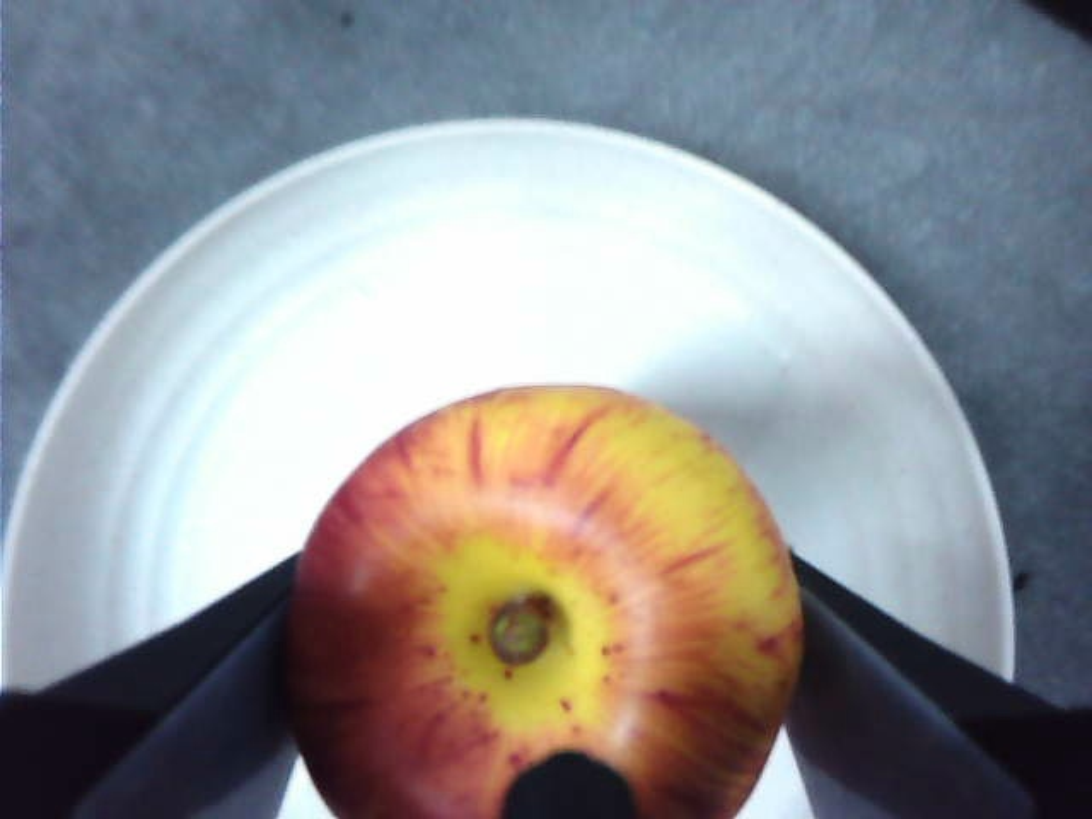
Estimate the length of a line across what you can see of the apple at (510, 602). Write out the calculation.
Real span ≈ 6.4 cm
Endpoints: (292, 602), (797, 602)
Span in pixels = 797 - 292 = 505 px
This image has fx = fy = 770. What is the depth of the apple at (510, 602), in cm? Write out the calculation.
Depth = focal length * real span / span in pixels = 770 * 6.4 / 505 = 9.8 cm
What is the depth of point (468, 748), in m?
0.086
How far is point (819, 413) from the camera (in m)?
0.171
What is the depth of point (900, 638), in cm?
9.8
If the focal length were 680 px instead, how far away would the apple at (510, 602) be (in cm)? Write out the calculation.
Depth = focal length * real span / span in pixels = 680 * 6.4 / 505 = 8.6 cm
